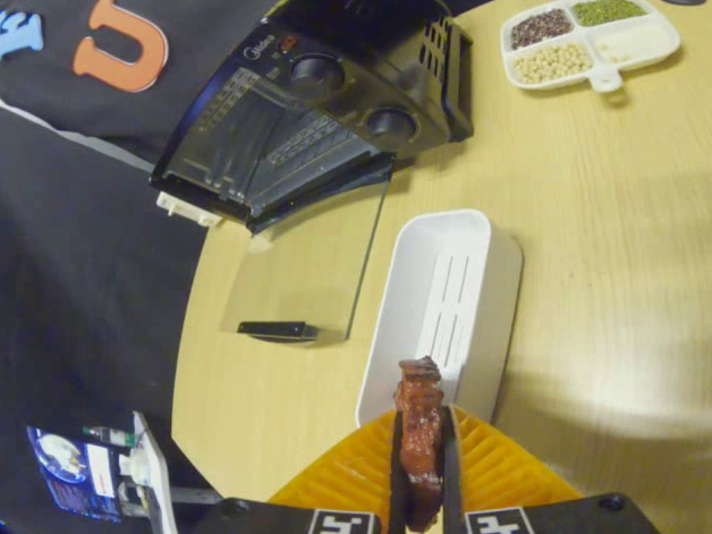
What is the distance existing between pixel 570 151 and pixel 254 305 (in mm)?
429

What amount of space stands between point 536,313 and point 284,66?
248 millimetres

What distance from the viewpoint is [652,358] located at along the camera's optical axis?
132 millimetres

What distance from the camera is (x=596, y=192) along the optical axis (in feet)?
0.62

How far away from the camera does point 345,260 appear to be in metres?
0.37

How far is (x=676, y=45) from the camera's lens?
0.446ft

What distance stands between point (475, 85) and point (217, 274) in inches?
23.18

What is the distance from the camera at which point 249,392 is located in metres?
0.42

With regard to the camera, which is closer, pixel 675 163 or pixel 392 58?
pixel 675 163

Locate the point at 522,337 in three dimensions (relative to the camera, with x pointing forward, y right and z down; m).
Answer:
(0.196, 0.096, 0.048)

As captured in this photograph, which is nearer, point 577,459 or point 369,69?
point 577,459

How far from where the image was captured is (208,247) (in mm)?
844

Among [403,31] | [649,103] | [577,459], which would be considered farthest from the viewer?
[403,31]

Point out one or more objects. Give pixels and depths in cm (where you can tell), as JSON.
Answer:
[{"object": "table", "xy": [710, 252], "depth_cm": 12.2}, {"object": "food", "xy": [421, 433]}, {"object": "toaster oven", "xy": [324, 99], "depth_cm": 23.9}, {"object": "white tray", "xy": [443, 308], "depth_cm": 23.5}]

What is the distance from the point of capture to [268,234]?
54.4 cm

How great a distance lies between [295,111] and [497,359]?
533 mm

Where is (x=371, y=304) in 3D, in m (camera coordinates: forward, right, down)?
(0.314, 0.013, 0.037)

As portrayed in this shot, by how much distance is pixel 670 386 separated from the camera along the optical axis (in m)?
0.12
